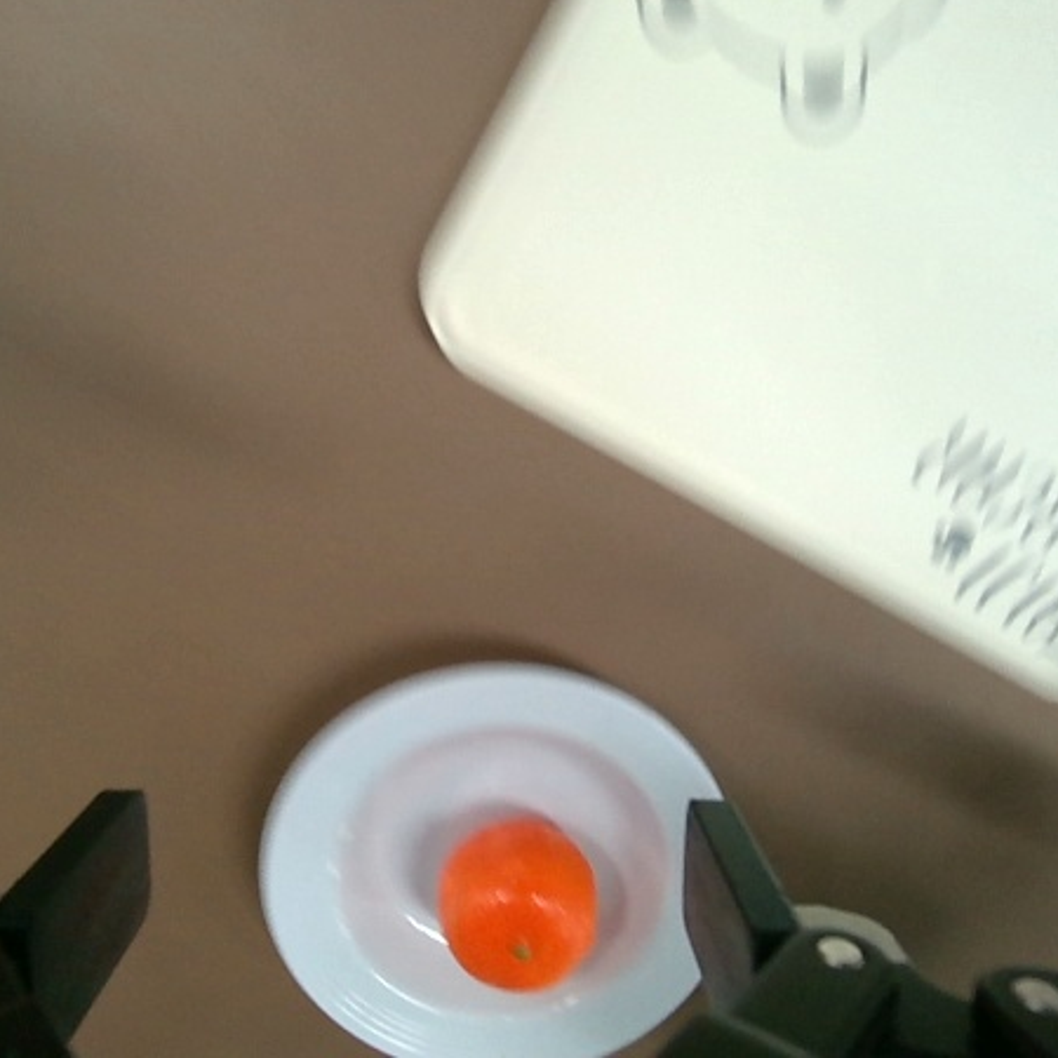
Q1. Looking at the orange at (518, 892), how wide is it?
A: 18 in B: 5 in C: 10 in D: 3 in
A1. D: 3 in

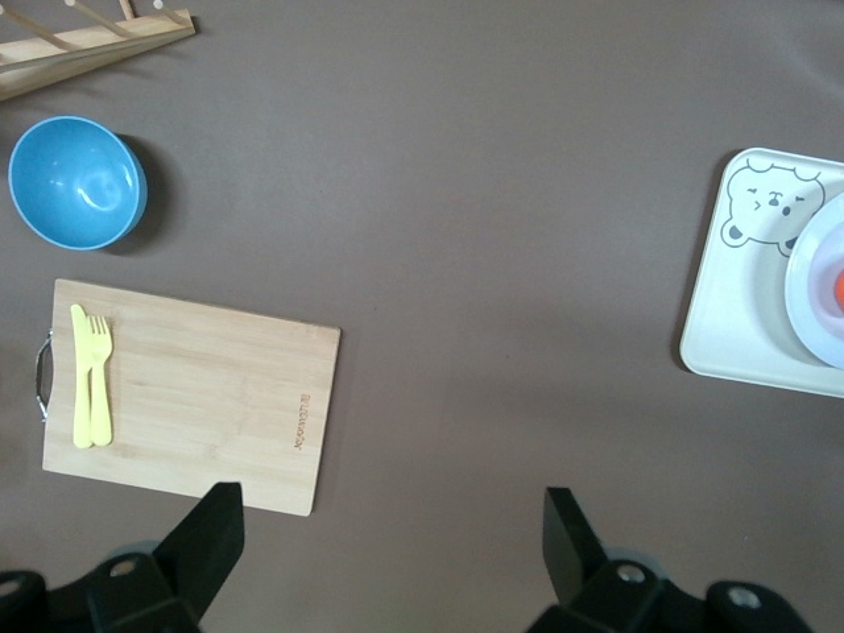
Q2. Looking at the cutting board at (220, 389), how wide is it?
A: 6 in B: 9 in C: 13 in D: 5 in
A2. C: 13 in

